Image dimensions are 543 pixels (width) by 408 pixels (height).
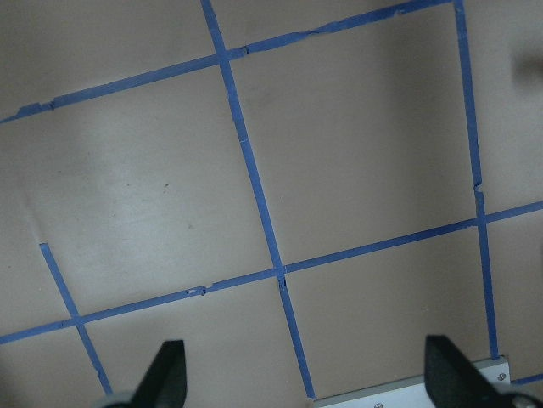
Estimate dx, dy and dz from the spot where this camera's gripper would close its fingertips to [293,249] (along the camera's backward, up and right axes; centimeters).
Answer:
(-29.5, 0.5, 1.2)

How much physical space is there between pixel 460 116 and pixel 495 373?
33.9 centimetres

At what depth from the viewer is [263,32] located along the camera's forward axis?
0.39 meters

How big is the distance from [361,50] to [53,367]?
51.6 cm

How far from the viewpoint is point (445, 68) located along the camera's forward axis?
0.41 meters

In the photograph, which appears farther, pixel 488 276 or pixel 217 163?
pixel 488 276

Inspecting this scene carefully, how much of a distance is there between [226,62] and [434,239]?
0.30 m

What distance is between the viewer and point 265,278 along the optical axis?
46.4 centimetres

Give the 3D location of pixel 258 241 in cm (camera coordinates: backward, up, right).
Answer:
(-45.0, -4.3, -1.7)

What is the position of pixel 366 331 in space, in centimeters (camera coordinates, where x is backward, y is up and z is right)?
(-49.1, -15.9, 11.5)

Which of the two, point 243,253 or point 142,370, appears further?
point 142,370

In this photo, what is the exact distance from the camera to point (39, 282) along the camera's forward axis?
454 millimetres

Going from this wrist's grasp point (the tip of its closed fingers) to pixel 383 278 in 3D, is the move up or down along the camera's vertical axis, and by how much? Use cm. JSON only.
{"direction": "down", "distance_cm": 3.1}

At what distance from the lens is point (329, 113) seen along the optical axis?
413 mm

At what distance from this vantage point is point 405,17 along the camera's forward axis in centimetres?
38.9

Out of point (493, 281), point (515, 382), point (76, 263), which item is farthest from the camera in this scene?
point (515, 382)

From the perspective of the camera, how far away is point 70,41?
38.3 cm

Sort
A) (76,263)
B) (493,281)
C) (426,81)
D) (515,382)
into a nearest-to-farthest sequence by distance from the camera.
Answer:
(426,81)
(76,263)
(493,281)
(515,382)

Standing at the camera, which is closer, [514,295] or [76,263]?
[76,263]

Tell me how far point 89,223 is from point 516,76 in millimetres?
483

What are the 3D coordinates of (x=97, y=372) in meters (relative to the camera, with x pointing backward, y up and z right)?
(-0.492, -0.211, -0.220)

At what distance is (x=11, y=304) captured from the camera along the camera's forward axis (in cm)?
46.0

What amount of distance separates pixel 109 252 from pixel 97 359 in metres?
0.15

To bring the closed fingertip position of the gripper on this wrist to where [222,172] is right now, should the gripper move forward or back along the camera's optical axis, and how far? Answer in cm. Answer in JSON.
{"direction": "forward", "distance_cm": 26.6}

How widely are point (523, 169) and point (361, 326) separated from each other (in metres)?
0.26

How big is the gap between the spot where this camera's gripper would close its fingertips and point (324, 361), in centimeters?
37.3

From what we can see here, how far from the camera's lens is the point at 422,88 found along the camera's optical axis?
409mm
